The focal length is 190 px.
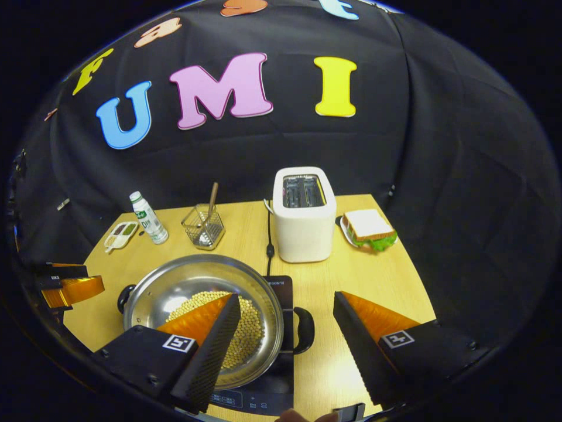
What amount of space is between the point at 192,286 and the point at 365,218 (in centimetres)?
43.4

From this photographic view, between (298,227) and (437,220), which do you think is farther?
(437,220)

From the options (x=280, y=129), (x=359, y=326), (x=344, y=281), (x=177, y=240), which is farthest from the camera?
(x=280, y=129)

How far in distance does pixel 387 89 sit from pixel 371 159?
374 millimetres

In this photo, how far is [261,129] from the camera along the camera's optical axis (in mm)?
640

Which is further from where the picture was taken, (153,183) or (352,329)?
(153,183)

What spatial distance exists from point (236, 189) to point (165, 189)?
34.3 cm

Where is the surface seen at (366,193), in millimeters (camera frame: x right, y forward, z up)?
(416, 843, 97)

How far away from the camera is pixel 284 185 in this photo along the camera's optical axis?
0.44 metres

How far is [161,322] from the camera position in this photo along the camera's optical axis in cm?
21.5

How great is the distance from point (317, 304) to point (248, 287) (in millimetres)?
168

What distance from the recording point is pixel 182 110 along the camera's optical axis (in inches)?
21.83

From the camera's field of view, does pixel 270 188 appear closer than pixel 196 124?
No

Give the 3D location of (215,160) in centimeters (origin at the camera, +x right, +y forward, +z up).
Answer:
(-26.7, 70.5, 23.1)

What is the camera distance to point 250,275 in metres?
0.24

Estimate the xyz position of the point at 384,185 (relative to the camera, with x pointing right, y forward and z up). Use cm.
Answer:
(50.9, 82.2, 14.6)

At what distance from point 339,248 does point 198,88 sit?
0.78 meters

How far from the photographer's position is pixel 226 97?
0.55m

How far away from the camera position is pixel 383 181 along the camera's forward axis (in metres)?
0.81

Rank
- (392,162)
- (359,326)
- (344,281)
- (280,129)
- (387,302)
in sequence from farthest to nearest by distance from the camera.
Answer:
(392,162), (280,129), (344,281), (387,302), (359,326)

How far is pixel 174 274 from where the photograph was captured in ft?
0.88

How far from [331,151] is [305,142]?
11.6cm

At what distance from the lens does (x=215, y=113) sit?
0.58 m
